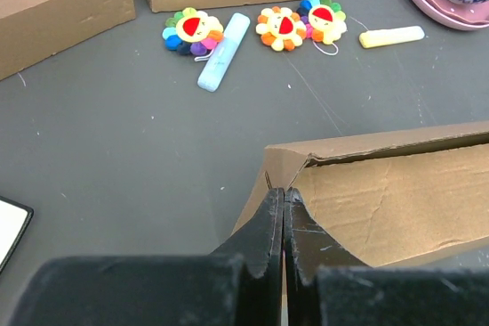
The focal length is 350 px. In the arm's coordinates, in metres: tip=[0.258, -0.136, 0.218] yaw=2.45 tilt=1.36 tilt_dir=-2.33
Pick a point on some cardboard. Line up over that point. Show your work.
Cardboard: pixel (422, 196)
Spot straight below the gripper: (223, 271)
Gap right in the image ≈ 0.092 m
Gap up in the image ≈ 0.019 m
Image right, in the arm's axes = (cos(yaw), sin(yaw)) = (cos(2.45), sin(2.45)) = (-0.770, 0.638)
Image up, in the arm's axes = (-sin(yaw), cos(yaw)) = (-0.638, -0.770)
Move = gap right × image right + gap up × image up = 0.092 × (-0.770, 0.638) + 0.019 × (-0.638, -0.770) = (-0.083, 0.044) m
New position = tip + move = (0.258, -0.136) + (-0.083, 0.044) = (0.175, -0.092) m
Length of the move = √((-0.083)² + 0.044²) = 0.094 m
Lined up to begin with (within 0.02 m)? 0.094 ≥ 0.02, so no
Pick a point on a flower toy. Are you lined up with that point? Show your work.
Flower toy: pixel (282, 29)
Spot straight below the gripper: (223, 271)
Gap right in the image ≈ 0.049 m
Gap up in the image ≈ 0.297 m
Image right, in the arm's axes = (cos(yaw), sin(yaw)) = (cos(2.45), sin(2.45)) = (-0.770, 0.638)
Image up, in the arm's axes = (-sin(yaw), cos(yaw)) = (-0.638, -0.770)
Move = gap right × image right + gap up × image up = 0.049 × (-0.770, 0.638) + 0.297 × (-0.638, -0.770) = (-0.227, -0.197) m
New position = tip + move = (0.258, -0.136) + (-0.227, -0.197) = (0.031, -0.333) m
Length of the move = √((-0.227)² + (-0.197)²) = 0.301 m
Lined up (within 0.02 m)? 0.301 ≥ 0.02, so no
